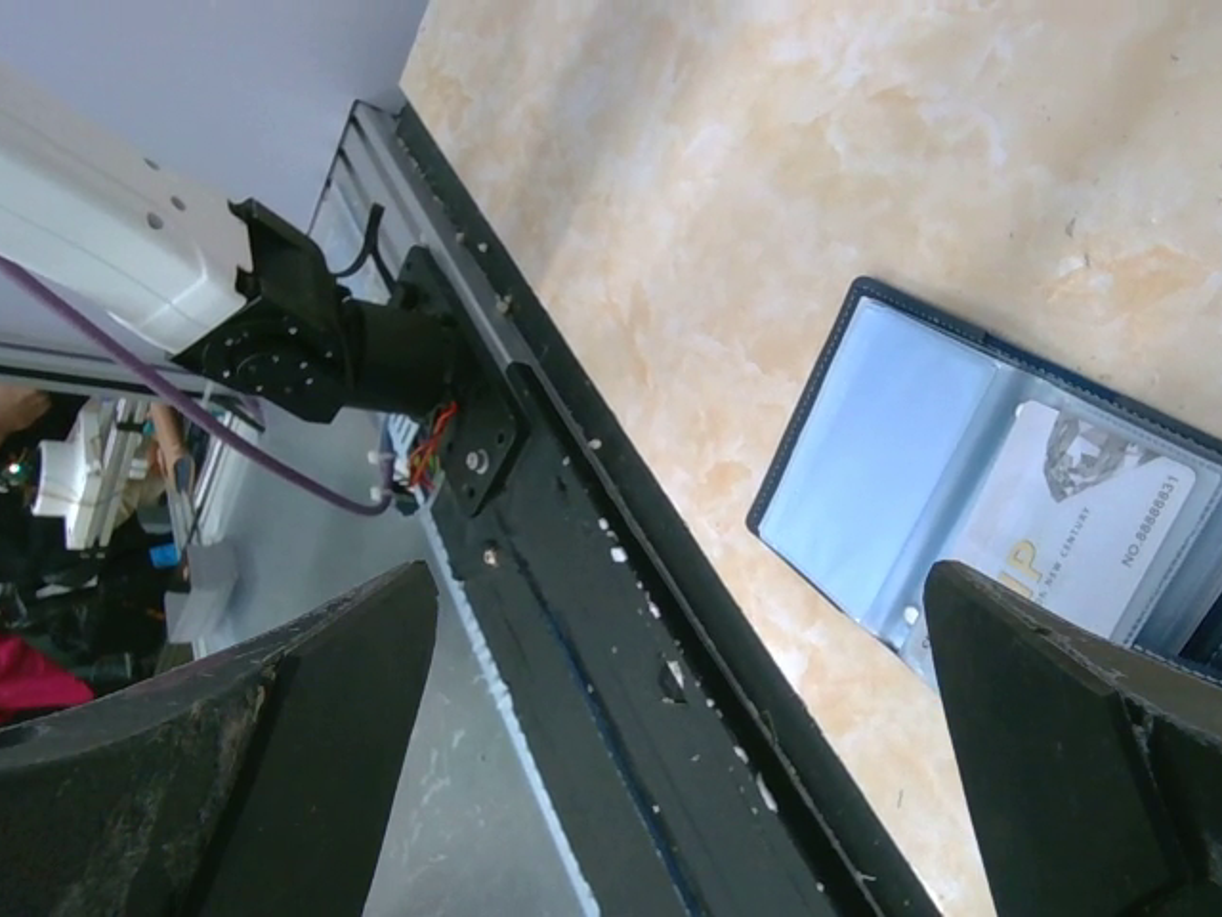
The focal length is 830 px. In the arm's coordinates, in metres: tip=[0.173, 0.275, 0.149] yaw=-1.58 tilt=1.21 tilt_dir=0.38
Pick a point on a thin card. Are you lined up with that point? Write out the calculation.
Thin card: at (1079, 501)
Where the gripper would land, going straight down: (1014, 593)
Error right in the image: about 0.026 m
Error up in the image: about 0.023 m
Image right, in the arm's axes = (cos(yaw), sin(yaw)) = (cos(-1.58), sin(-1.58)) = (-0.009, -1.000)
Image up, in the arm's axes = (-sin(yaw), cos(yaw)) = (1.000, -0.009)
Move = error right * image right + error up * image up = 0.026 * (-0.009, -1.000) + 0.023 * (1.000, -0.009) = (0.023, -0.026) m
New position = tip + move = (0.173, 0.275) + (0.023, -0.026) = (0.196, 0.249) m
Distance to move = sqrt(0.023^2 + (-0.026)^2) = 0.035 m
Lined up (within 0.02 m)? 0.035 >= 0.02, so no
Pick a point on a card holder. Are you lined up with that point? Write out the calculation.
Card holder: at (860, 505)
Where the gripper would land, going straight down: (1014, 593)
Error right in the image: about -0.047 m
Error up in the image: about 0.030 m
Image right, in the arm's axes = (cos(yaw), sin(yaw)) = (cos(-1.58), sin(-1.58)) = (-0.009, -1.000)
Image up, in the arm's axes = (-sin(yaw), cos(yaw)) = (1.000, -0.009)
Move = error right * image right + error up * image up = -0.047 * (-0.009, -1.000) + 0.030 * (1.000, -0.009) = (0.030, 0.047) m
New position = tip + move = (0.173, 0.275) + (0.030, 0.047) = (0.203, 0.322) m
Distance to move = sqrt(0.030^2 + 0.047^2) = 0.056 m
Lined up (within 0.02 m)? 0.056 >= 0.02, so no
